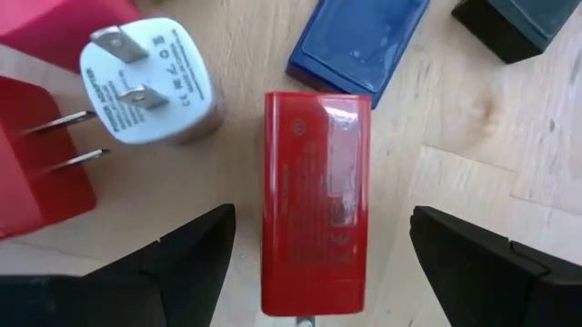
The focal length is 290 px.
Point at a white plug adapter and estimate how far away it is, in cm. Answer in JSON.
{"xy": [149, 86], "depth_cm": 7.6}
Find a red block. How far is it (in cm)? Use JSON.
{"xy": [316, 209], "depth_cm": 7.8}
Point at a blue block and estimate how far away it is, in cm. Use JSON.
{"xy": [358, 45], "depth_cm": 9.9}
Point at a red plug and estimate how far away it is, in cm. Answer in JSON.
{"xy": [37, 163], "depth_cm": 8.6}
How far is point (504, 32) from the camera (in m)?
0.112
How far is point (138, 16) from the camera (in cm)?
9.3
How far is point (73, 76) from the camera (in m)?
0.105
